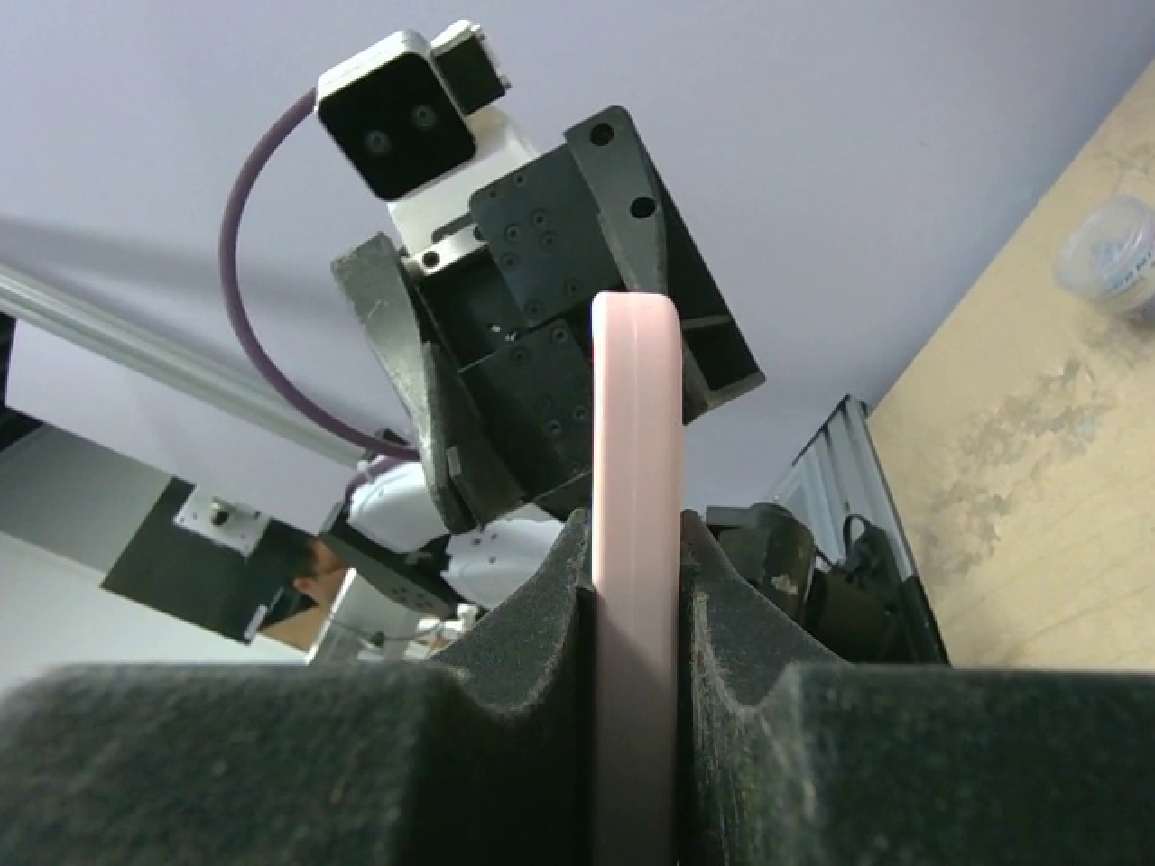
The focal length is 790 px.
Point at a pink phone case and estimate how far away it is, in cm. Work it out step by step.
Pixel: (639, 347)
Edge pixels: (592, 579), (677, 579)
Size in the image = 677 - 592 = 85 px
Real size ≈ 1.1 cm
Distance from the camera = focal length × real size / size in the image = 790 × 1.1 / 85 = 10.2 cm
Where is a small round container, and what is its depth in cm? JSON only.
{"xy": [1134, 262], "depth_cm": 41.7}
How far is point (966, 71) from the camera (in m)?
0.598
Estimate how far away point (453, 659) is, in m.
0.080
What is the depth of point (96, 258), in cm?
75.2
